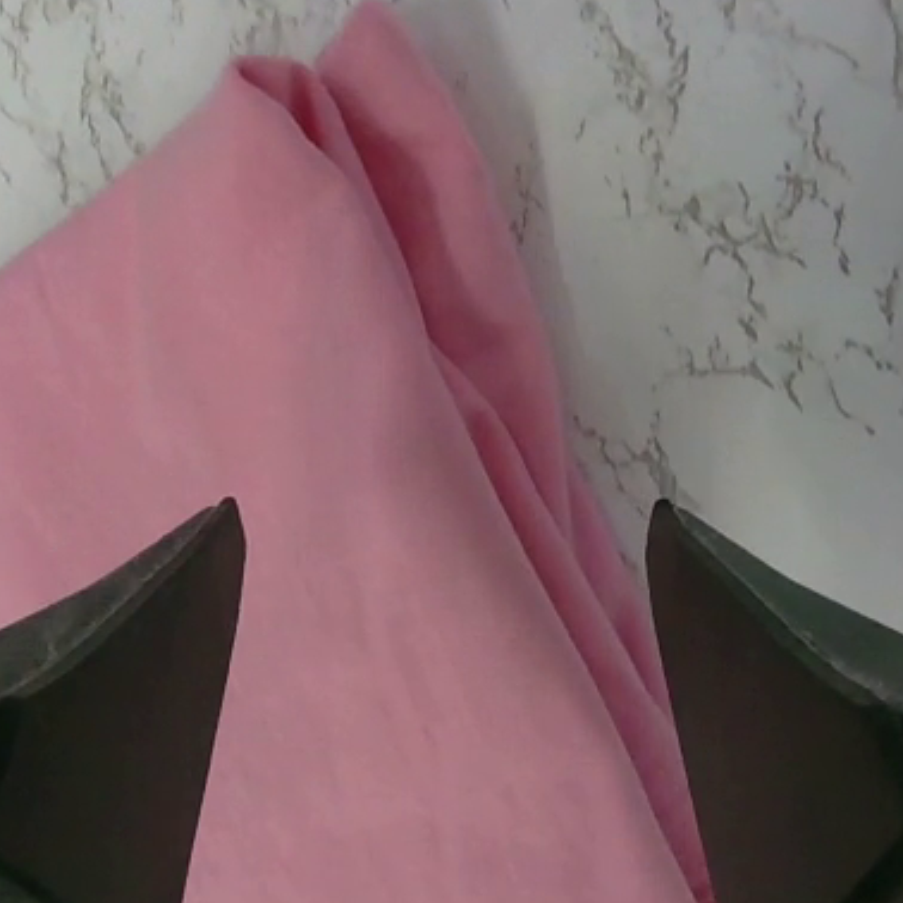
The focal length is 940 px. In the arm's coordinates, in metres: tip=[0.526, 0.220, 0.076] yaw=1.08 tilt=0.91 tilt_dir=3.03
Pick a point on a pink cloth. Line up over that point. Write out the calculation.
Pink cloth: at (285, 321)
Where the gripper would land: (528, 498)
Offset right in the image ≈ -0.048 m
Offset up in the image ≈ 0.036 m
Image right, in the arm's axes = (cos(yaw), sin(yaw)) = (cos(1.08), sin(1.08)) = (0.471, 0.882)
Image up, in the arm's axes = (-sin(yaw), cos(yaw)) = (-0.882, 0.471)
Move = offset right · image right + offset up · image up = -0.048 · (0.471, 0.882) + 0.036 · (-0.882, 0.471) = (-0.054, -0.025) m
Target = tip + move = (0.526, 0.220) + (-0.054, -0.025) = (0.472, 0.195) m
Distance to move = √((-0.054)² + (-0.025)²) = 0.060 m
Already lined up (within 0.02 m)? 0.060 ≥ 0.02, so no
